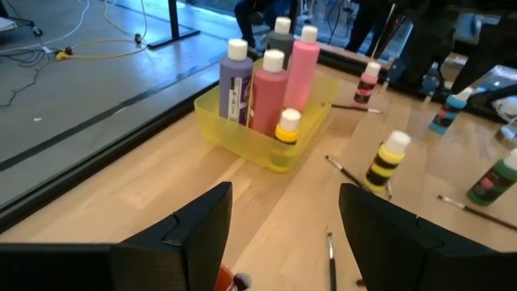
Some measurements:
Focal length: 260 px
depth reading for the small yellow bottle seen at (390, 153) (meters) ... 0.363
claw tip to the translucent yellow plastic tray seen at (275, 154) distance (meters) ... 0.278
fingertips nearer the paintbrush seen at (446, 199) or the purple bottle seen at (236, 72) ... purple bottle
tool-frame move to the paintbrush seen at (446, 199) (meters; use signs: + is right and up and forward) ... [0.282, -0.161, 0.262]
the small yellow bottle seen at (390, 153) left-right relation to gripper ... right
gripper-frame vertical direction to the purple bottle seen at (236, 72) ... up
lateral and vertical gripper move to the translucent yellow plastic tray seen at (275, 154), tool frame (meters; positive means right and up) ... [0.011, -0.086]
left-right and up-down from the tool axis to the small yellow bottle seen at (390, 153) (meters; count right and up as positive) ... [0.169, -0.075]
